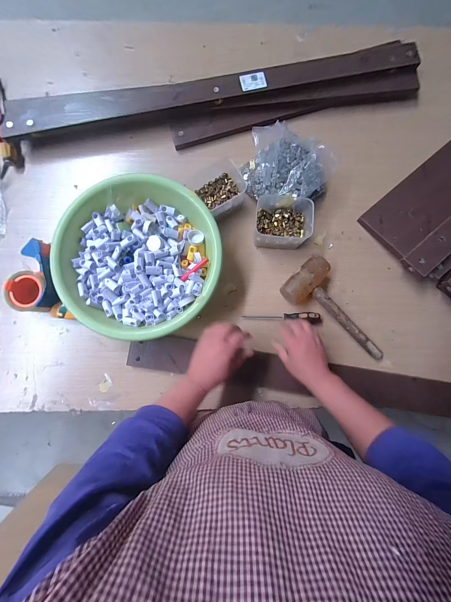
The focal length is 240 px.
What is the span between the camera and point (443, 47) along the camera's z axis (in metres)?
0.609

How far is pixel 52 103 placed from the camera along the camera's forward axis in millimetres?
575

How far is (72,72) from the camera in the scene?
25.78 inches

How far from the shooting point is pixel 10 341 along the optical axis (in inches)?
22.69

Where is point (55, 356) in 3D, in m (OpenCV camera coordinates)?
(-0.409, 0.134, 0.577)

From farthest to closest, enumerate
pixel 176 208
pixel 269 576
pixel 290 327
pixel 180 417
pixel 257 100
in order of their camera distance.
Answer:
pixel 257 100 > pixel 176 208 > pixel 290 327 > pixel 180 417 > pixel 269 576

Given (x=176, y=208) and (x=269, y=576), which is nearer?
(x=269, y=576)

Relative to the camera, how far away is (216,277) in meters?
0.497

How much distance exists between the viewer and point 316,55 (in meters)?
0.614

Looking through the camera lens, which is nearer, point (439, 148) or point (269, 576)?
point (269, 576)

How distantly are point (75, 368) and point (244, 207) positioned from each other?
57.0 centimetres

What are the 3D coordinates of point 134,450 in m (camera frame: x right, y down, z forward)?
(-0.121, 0.199, 0.319)

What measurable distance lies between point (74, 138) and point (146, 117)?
19.8cm

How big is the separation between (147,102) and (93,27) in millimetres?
351

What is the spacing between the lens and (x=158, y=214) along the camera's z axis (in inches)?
21.73

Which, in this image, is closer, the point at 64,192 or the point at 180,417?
the point at 180,417

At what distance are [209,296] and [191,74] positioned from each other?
633 mm

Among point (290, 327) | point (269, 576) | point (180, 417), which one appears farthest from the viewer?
point (290, 327)

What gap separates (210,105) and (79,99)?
318 mm

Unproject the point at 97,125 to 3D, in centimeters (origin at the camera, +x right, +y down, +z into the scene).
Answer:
(-32.7, -45.0, 61.4)

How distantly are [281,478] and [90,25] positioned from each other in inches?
45.15

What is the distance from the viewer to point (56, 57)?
66.2cm

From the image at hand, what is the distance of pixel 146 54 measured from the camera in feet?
2.222
